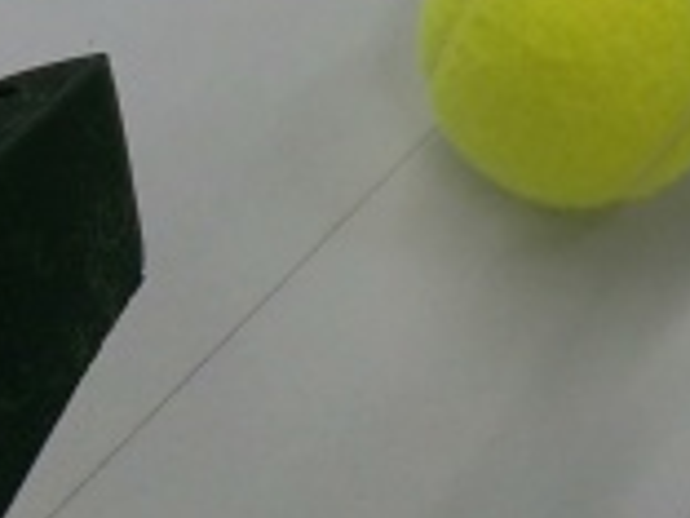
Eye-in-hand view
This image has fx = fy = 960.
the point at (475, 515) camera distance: 17.2 cm.
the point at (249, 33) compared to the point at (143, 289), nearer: The point at (143, 289).
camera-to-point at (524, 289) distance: 19.6 cm.
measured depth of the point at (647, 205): 20.5 cm.
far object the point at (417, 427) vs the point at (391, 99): The point at (391, 99).
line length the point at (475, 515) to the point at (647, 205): 7.9 cm.
